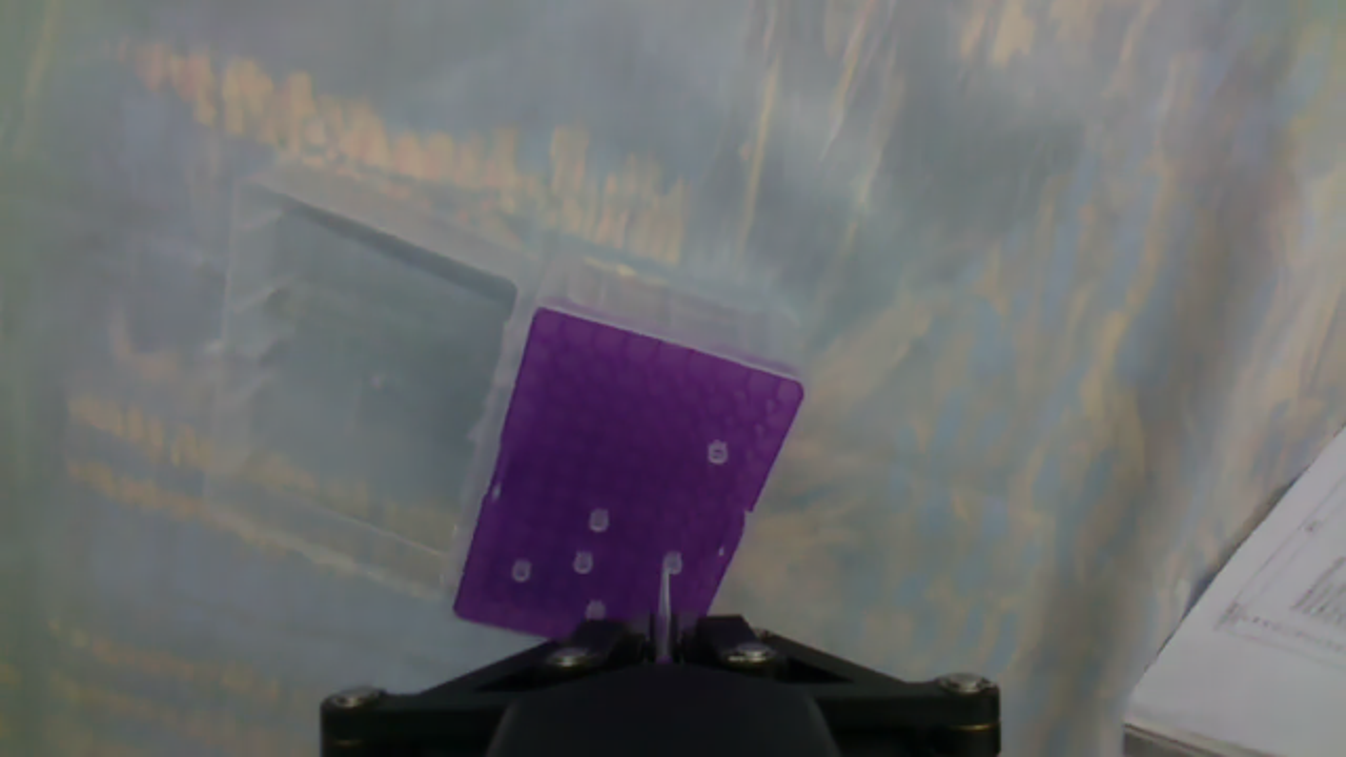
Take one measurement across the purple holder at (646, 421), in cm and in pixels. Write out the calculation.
True size: about 7.7 cm
Edge pixels: (498, 460), (743, 528)
Size in pixels = sqrt((743 - 498)^2 + (528 - 460)^2) = 254 px
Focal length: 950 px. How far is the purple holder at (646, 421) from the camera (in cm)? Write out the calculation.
Depth = focal length * true size / size in pixels = 950 * 7.7 / 254 = 28.8 cm
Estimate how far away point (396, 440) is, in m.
0.331
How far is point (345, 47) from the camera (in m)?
0.266
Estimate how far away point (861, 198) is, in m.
0.286
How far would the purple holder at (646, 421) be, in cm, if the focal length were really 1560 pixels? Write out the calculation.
Depth = focal length * true size / size in pixels = 1560 * 7.7 / 254 = 47.3 cm
